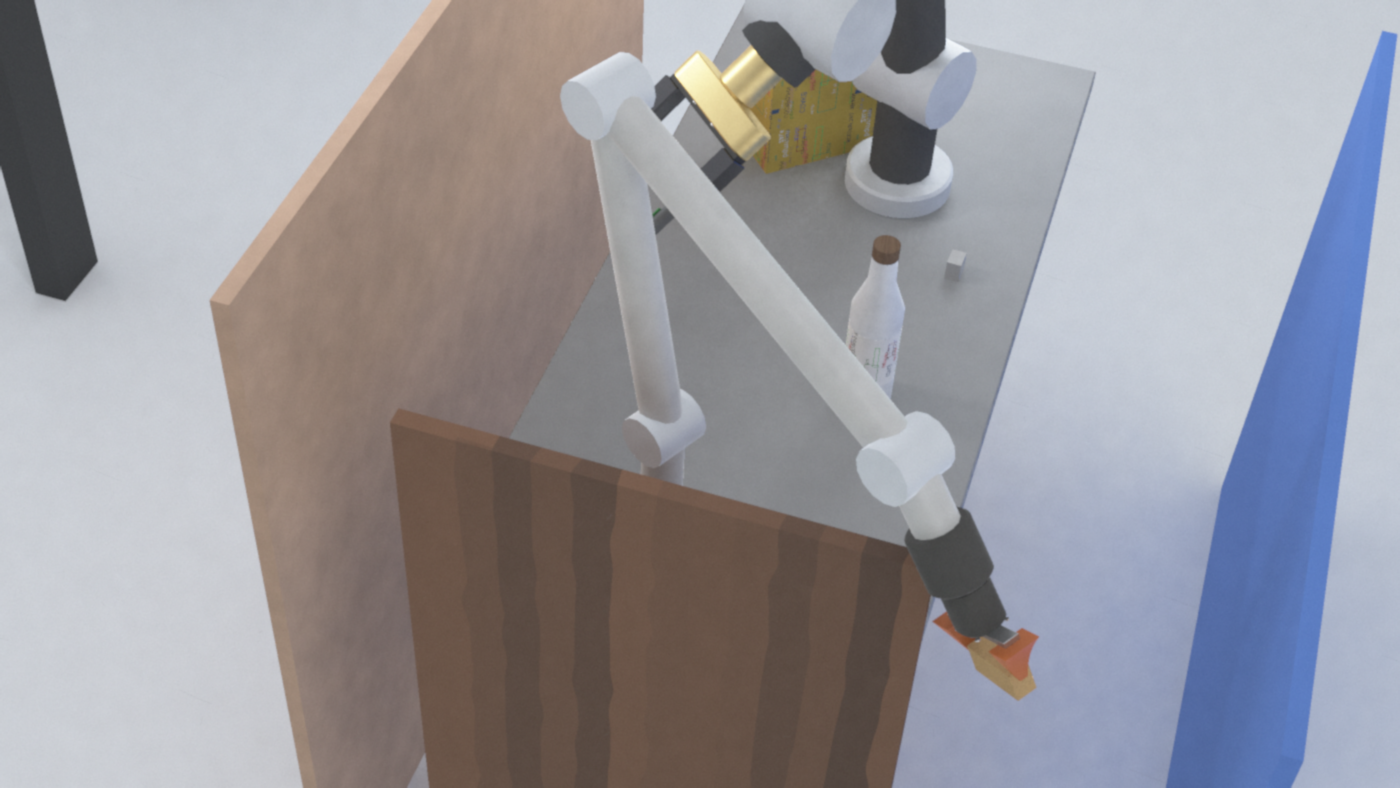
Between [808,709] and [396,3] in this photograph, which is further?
[396,3]

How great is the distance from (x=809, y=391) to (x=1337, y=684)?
115.8 centimetres

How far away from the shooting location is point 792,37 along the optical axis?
1.94 m

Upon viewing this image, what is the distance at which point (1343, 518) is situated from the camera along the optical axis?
3.18 metres

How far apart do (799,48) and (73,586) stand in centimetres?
160.8

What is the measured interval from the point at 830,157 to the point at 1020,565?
0.84 meters

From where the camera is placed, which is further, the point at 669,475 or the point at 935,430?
the point at 669,475

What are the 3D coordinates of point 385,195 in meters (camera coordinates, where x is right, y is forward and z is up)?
(-0.339, 2.109, 0.214)

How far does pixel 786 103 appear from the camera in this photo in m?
2.48

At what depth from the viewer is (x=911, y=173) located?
2478mm

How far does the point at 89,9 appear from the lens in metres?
4.01

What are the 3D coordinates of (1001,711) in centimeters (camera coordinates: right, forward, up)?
(44.5, 289.1, -46.9)

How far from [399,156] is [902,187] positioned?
2.259ft

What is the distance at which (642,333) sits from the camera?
189.1 centimetres

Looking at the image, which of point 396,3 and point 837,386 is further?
point 396,3

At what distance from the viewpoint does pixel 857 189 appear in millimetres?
2497

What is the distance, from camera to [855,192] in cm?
250.4
